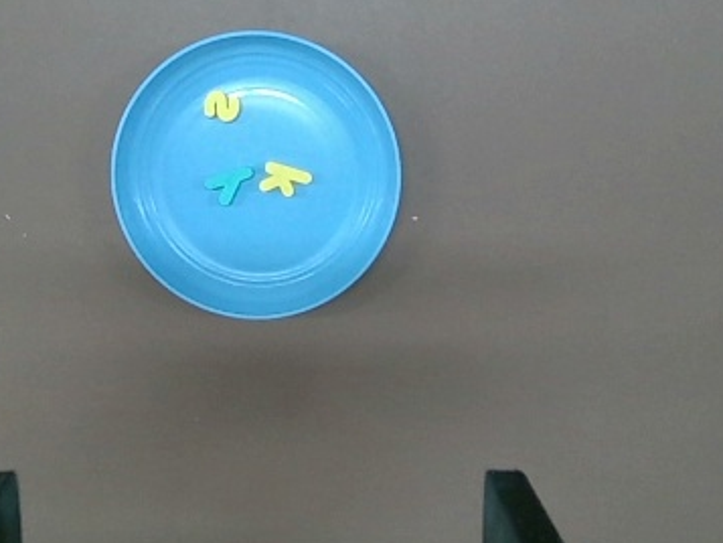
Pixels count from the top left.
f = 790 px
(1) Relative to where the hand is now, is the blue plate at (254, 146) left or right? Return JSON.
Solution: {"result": "left"}
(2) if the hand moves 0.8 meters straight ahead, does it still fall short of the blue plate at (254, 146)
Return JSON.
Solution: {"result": false}
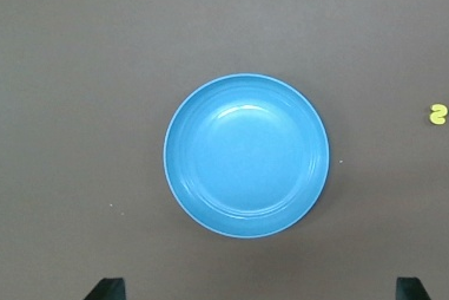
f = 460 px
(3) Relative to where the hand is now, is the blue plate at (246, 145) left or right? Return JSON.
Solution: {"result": "left"}
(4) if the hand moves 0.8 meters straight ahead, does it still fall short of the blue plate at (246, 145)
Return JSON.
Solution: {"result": false}
